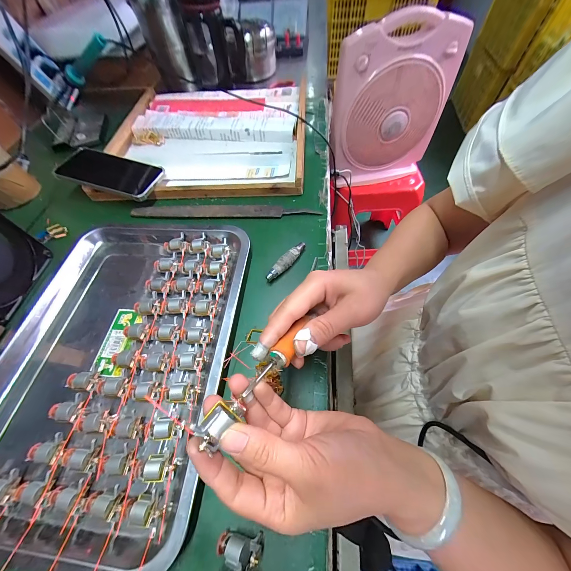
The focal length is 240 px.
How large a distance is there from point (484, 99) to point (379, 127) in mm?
1269

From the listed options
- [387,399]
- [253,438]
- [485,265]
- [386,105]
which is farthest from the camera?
[386,105]

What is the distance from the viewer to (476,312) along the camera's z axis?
20.2 cm

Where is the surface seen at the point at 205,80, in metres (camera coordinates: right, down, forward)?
(-0.213, -0.546, 0.651)

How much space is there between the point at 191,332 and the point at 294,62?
867 mm

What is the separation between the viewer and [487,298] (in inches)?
7.75

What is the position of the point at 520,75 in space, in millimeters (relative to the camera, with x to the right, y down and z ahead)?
(1205, -1075, 1252)

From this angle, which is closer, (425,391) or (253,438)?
(253,438)

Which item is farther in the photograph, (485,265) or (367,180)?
(367,180)

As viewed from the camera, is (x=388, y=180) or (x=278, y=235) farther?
(x=388, y=180)

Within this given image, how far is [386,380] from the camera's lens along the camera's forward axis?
1.240ft

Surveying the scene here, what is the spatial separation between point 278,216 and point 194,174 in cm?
21.0

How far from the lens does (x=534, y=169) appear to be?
0.157 meters

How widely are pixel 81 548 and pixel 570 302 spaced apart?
1.313 ft

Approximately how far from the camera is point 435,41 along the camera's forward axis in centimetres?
56.8

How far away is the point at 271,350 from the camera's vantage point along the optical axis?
0.182 metres

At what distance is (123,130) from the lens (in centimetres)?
52.1

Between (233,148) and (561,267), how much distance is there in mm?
528

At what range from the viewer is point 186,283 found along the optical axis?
30.7cm

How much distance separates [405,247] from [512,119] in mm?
129

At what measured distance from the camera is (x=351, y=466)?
14.0 cm

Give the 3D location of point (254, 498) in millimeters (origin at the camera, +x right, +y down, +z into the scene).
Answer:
(-19, 128, 147)

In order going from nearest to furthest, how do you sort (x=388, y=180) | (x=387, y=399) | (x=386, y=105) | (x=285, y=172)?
(x=387, y=399)
(x=285, y=172)
(x=386, y=105)
(x=388, y=180)
